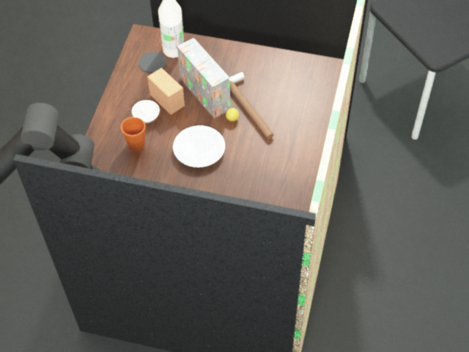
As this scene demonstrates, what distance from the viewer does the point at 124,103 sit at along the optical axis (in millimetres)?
2827

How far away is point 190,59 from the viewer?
2.72 metres

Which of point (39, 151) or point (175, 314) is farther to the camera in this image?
point (39, 151)

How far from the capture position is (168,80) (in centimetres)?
276.0

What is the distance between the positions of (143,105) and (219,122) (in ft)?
0.85

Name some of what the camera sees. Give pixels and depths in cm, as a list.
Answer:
- hammer (248, 105): 278.1 cm
- box (165, 91): 273.4 cm

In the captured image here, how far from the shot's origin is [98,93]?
12.492 ft

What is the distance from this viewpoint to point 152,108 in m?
2.80

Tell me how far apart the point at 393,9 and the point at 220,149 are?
46.29 inches

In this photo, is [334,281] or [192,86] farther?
[334,281]

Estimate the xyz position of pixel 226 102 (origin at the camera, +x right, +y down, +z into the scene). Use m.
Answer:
(-0.028, -0.241, 2.758)

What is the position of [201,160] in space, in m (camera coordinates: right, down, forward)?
(-0.106, -0.050, 2.685)

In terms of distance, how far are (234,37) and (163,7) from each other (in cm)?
55.5

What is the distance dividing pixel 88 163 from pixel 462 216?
165.6cm

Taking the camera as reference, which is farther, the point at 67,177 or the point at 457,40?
the point at 457,40

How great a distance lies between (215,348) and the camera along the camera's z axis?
297.4cm

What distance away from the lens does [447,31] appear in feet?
11.04

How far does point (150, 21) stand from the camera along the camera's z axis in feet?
13.32
